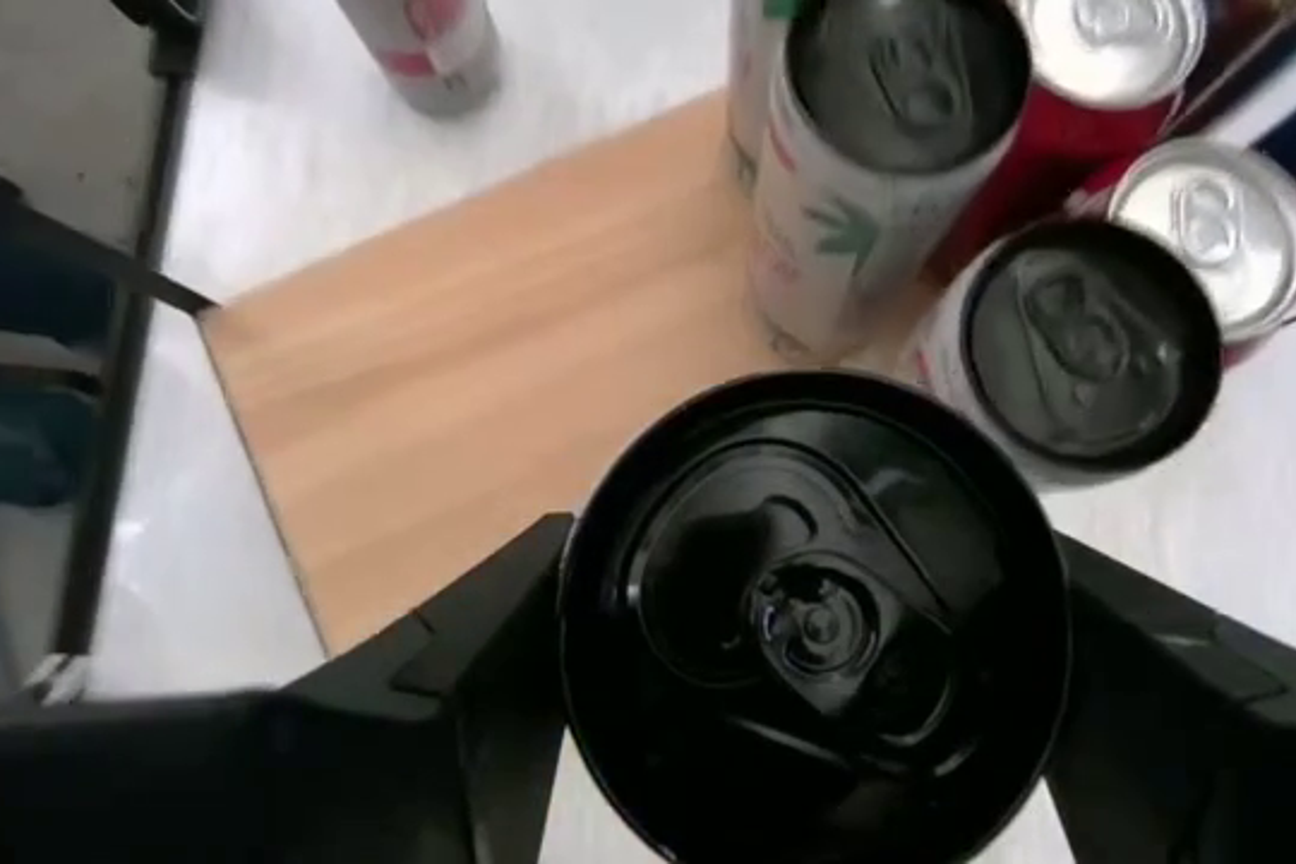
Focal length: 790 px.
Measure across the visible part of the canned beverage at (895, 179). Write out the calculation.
Physical size ≈ 5.1 cm
Endpoints: (765, 158), (971, 192)
Size in the image = √((971 − 765)² + (192 − 158)²) = 209 px
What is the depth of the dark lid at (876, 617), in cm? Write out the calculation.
Physical size ≈ 5.8 cm
Endpoints: (562, 617), (1064, 617)
Size in the image = 1064 − 562 = 502 px
Distance = focal length × physical size / size in the image = 790 × 5.8 / 502 = 9.1 cm
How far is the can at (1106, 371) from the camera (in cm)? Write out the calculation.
Physical size ≈ 5.5 cm
Endpoints: (976, 260), (1186, 439)
Size in the image = √((1186 − 976)² + (439 − 260)²) = 276 px
Distance = focal length × physical size / size in the image = 790 × 5.5 / 276 = 15.7 cm
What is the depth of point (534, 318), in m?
0.319
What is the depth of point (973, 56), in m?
0.174
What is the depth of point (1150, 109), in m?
0.208
